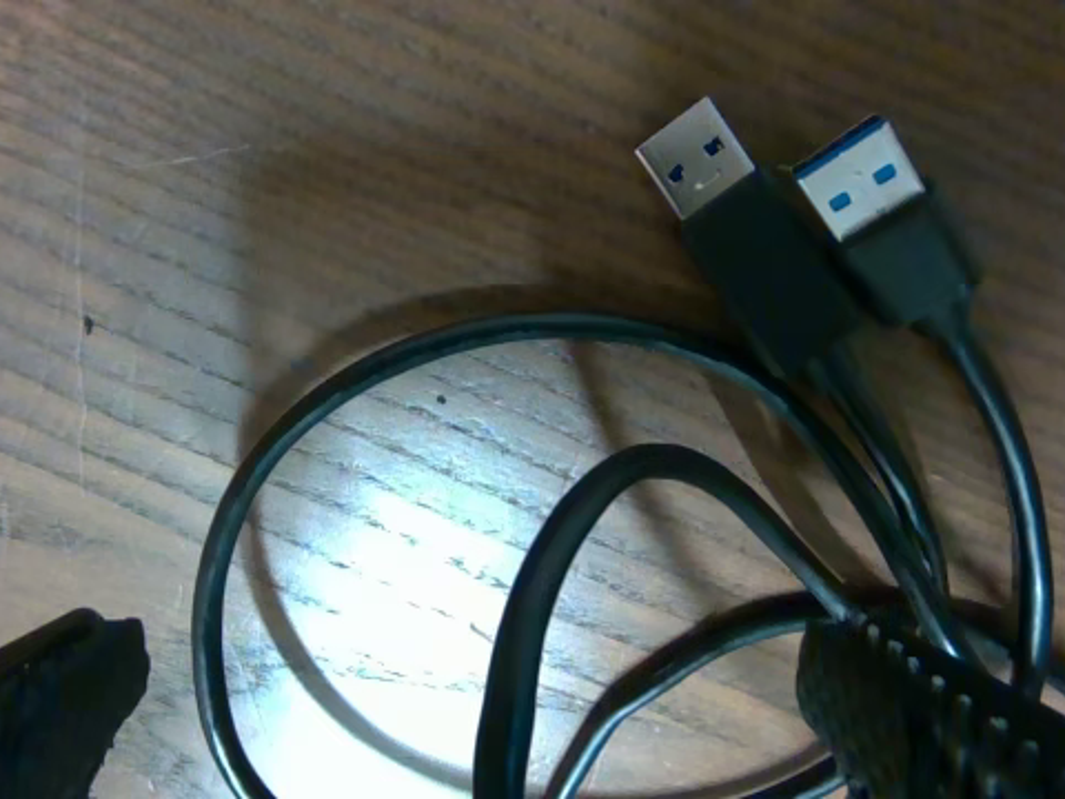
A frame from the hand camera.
Report the longest visible dimension of the USB plug seen at <757, 251>.
Answer:
About 4.0 centimetres
How far away does the USB plug seen at <757, 251> sit from the point where this was shot?
Answer:
About 10.1 centimetres
Edge to edge, how wide is the USB plug seen at <757, 251>?
Answer:
About 1.4 centimetres
